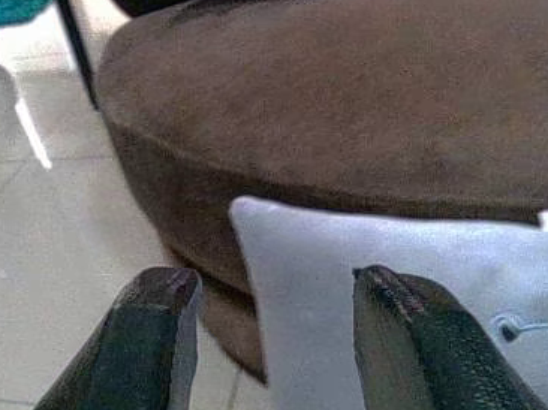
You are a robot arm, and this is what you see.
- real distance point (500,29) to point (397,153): 11.8 cm.
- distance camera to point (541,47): 40.9 cm.
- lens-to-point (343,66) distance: 43.6 cm.
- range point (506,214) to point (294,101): 15.7 cm.
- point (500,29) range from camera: 42.8 cm.
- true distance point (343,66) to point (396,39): 4.2 cm.
